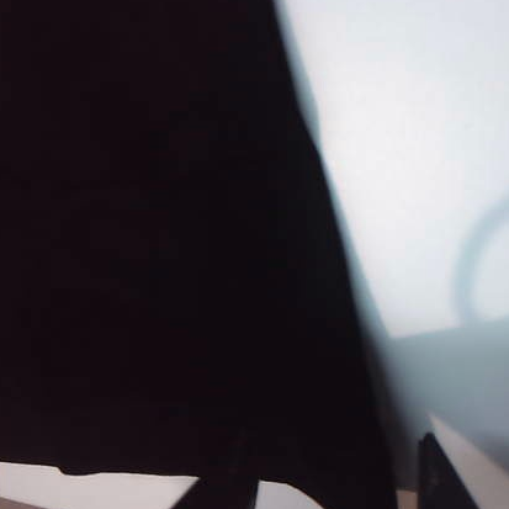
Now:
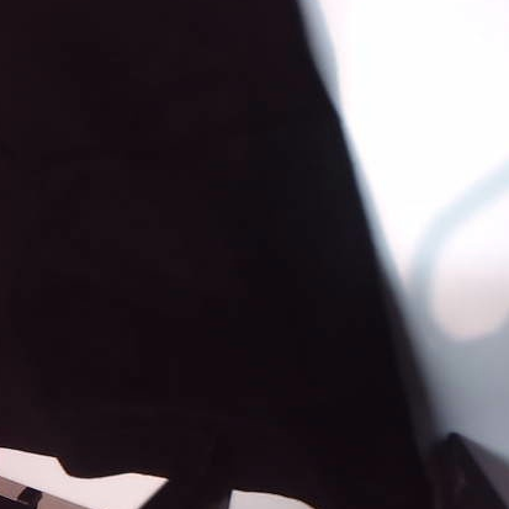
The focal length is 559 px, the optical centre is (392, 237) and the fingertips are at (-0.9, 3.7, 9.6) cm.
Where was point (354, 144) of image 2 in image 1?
[333, 182]
